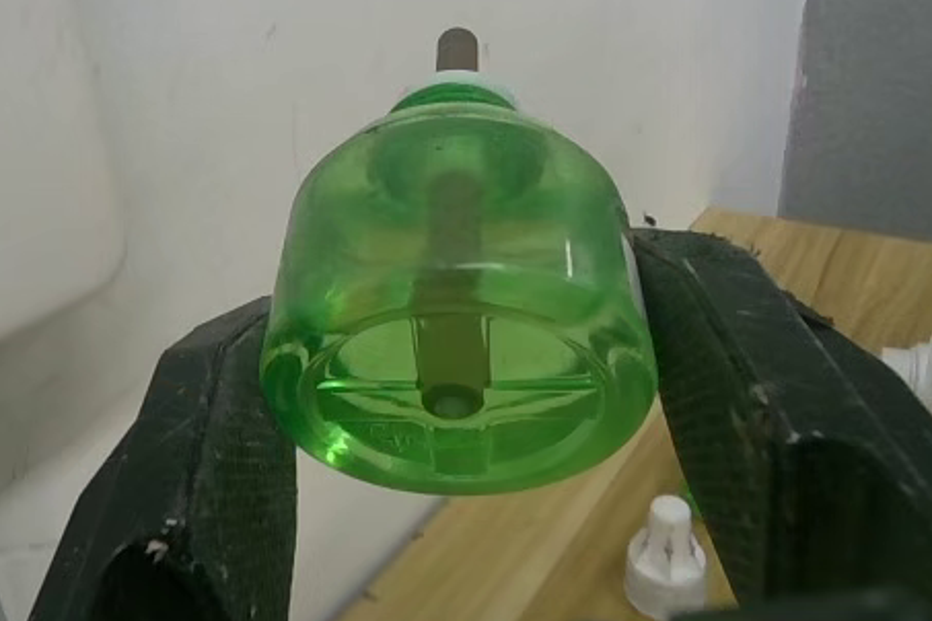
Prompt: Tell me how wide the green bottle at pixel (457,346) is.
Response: Around 5 centimeters, I'd say.

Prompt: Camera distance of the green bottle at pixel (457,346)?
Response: The camera is 8 centimeters from the green bottle at pixel (457,346).

